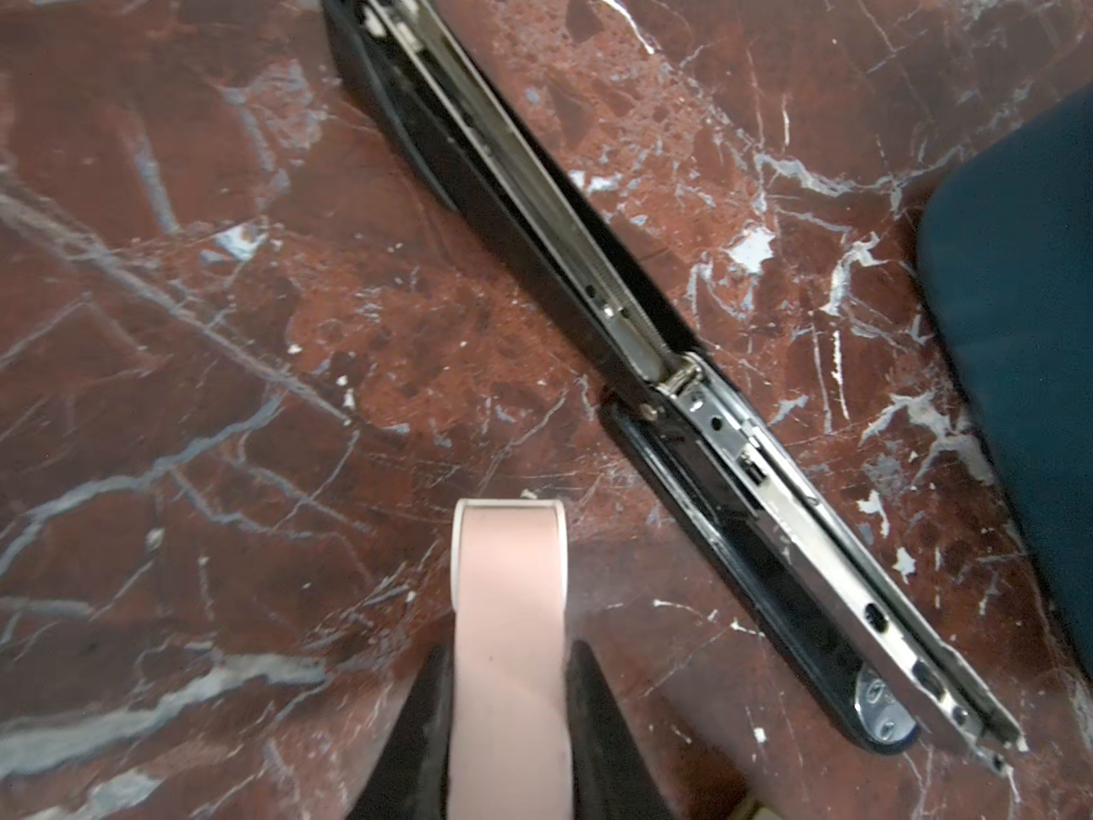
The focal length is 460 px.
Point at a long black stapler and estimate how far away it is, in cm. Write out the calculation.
Position in the image: (895, 685)
Opposite edges: (610, 430), (706, 351)
Apparent size = sqrt((706 - 610)**2 + (430 - 351)**2) = 124 px
Actual size ~ 3.6 cm
Depth = focal length * actual size / apparent size = 460 * 3.6 / 124 = 13.4 cm
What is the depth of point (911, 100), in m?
0.20
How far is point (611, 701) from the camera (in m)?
0.08
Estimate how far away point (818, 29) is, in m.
0.19
